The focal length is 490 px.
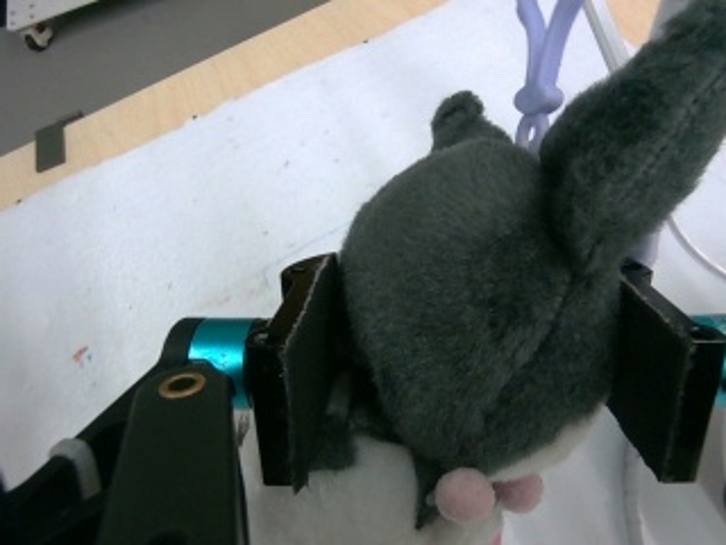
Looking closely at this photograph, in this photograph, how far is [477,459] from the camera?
0.260 ft

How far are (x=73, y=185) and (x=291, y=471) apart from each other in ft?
1.056

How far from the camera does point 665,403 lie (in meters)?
0.070

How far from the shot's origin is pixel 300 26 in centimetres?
39.1

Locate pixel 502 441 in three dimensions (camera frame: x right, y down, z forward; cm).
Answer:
(2.3, 2.8, 7.8)

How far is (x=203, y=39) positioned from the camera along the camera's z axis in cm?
144.8

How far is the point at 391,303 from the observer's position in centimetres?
8.3

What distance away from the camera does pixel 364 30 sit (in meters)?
0.370

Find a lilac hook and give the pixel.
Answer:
(545,55)

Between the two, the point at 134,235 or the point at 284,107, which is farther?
the point at 284,107

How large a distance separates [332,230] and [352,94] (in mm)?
104

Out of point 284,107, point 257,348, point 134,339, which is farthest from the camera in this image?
point 284,107

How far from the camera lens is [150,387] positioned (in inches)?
2.69

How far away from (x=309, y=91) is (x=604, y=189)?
0.289m

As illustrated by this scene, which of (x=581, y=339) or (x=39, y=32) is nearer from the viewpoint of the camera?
(x=581, y=339)

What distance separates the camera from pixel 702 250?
0.695 ft

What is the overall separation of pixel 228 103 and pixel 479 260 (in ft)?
1.001

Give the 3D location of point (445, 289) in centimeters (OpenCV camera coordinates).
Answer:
(1.3, 0.3, 7.8)
